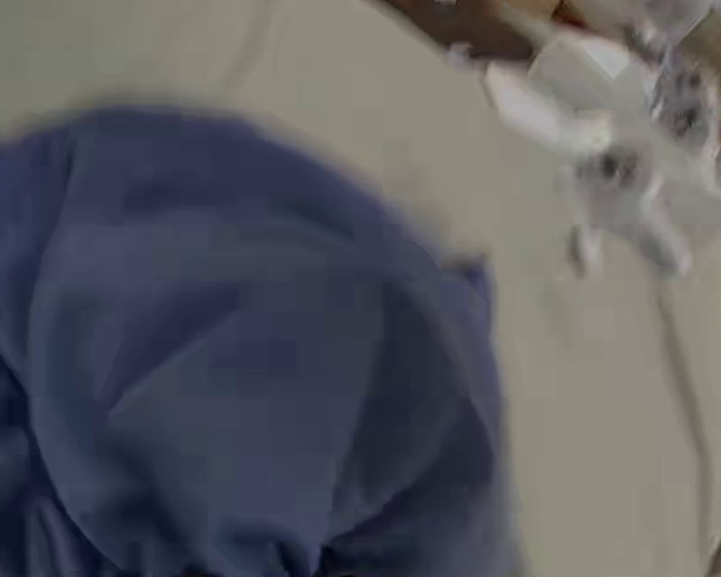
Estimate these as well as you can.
Find the distance between the surface at column 105, row 100 and the camera.
(A) 23.9 cm
(B) 70.5 cm
(C) 34.2 cm
(D) 49.1 cm
A
For the surface at column 222, row 34 and the surface at column 614, row 571, which is farther from the camera?
(A) the surface at column 222, row 34
(B) the surface at column 614, row 571
A
What's the z-distance of the surface at column 224, row 43 from the camera?
(A) 31.4 cm
(B) 48.0 cm
A
Is the surface at column 646, row 467 farther from the camera than the surface at column 318, row 29?
(A) Yes
(B) No
B
Where along the depth axis is the surface at column 712, row 326, counting from the camera?
(A) 38.2 cm
(B) 59.9 cm
A
Estimate the distance that separates the surface at column 105, row 100 and the surface at column 712, row 326.
(A) 47.6 cm
(B) 24.8 cm
A
How far from the surface at column 646, row 467 is the surface at column 614, row 571?
(A) 3.8 cm
(B) 12.4 cm
(C) 22.2 cm
(D) 6.9 cm
D
